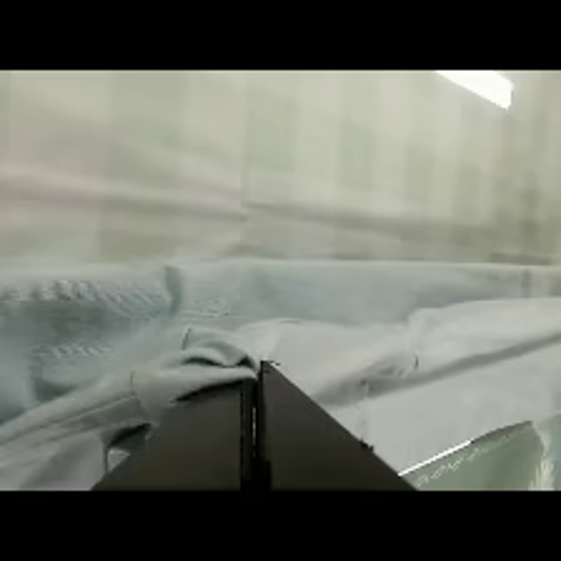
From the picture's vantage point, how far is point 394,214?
40.1 cm

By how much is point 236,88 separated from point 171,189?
0.064m

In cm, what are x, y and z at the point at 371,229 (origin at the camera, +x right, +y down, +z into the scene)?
(7.0, -3.9, 38.3)

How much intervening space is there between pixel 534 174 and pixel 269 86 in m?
0.379

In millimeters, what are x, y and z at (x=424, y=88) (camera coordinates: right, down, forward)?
(113, -139, 415)

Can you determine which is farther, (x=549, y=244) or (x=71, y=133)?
(x=549, y=244)

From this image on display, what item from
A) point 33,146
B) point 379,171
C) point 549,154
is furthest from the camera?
point 549,154

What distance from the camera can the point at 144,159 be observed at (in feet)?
0.833

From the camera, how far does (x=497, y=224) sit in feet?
1.734

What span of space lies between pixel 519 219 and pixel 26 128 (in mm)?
479

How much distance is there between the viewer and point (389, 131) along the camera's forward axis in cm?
38.8

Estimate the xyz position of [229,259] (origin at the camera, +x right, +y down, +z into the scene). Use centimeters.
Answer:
(-1.6, -1.5, 29.5)

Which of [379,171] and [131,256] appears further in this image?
[379,171]

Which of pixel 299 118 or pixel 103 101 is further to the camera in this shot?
pixel 299 118

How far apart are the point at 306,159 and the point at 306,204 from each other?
2.5cm

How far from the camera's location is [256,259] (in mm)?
307

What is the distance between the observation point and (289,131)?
31.9cm

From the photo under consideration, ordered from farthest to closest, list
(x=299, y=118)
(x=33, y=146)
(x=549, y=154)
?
1. (x=549, y=154)
2. (x=299, y=118)
3. (x=33, y=146)

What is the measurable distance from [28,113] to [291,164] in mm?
146

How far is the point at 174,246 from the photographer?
270 millimetres

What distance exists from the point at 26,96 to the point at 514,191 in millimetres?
459

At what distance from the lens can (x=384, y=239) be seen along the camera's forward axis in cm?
39.5

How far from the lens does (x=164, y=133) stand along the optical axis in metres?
0.260
